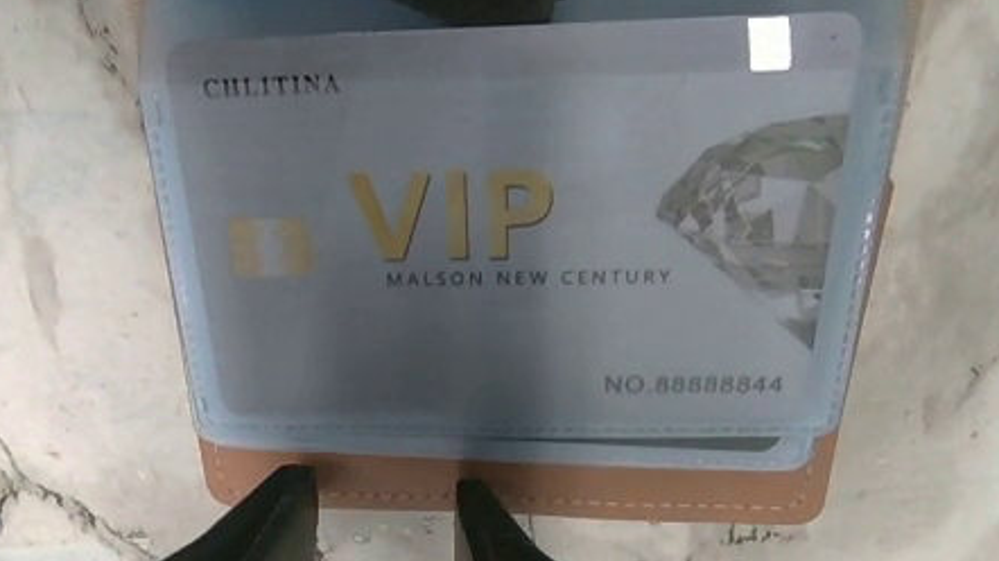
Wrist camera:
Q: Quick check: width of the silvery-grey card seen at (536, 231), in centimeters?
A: 5.7 centimeters, roughly.
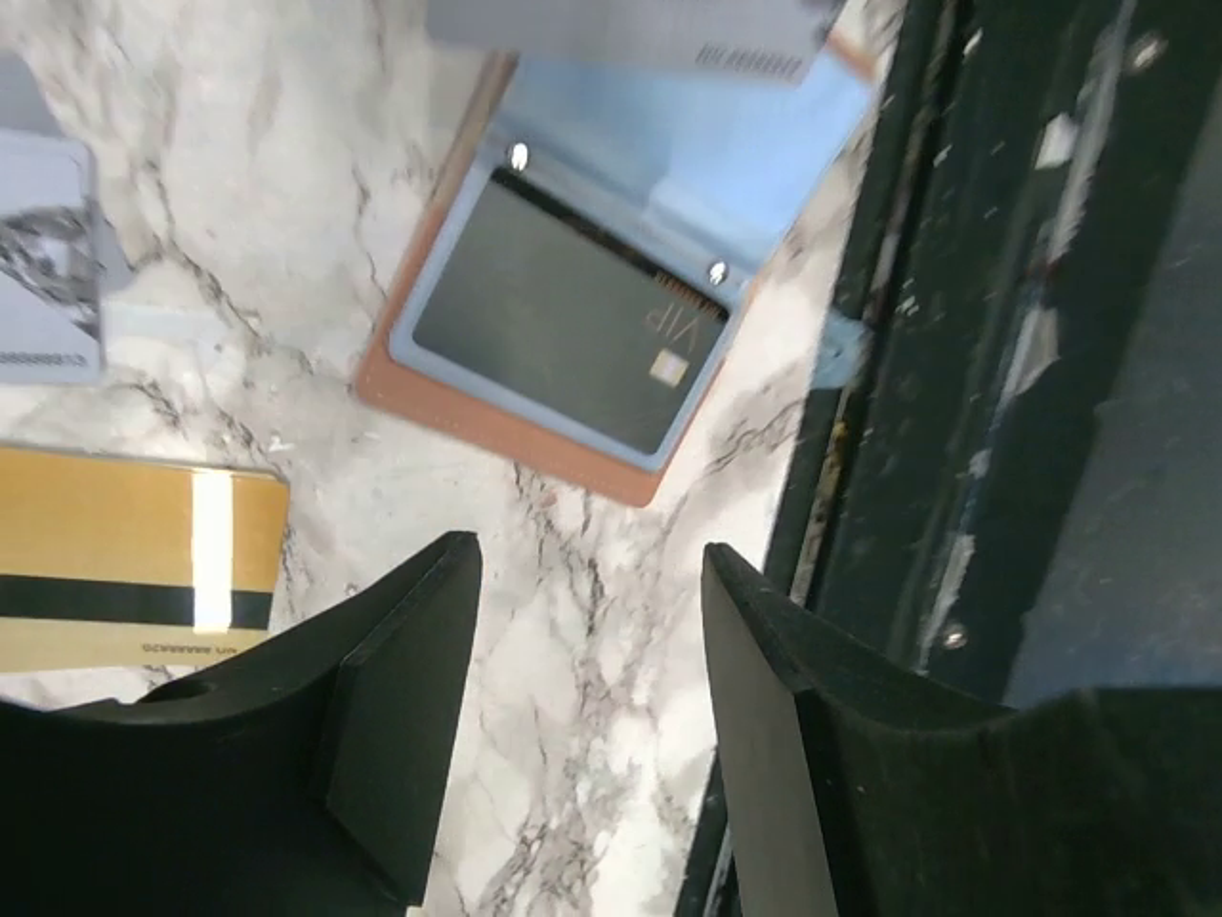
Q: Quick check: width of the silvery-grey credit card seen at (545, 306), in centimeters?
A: 5.3 centimeters, roughly.
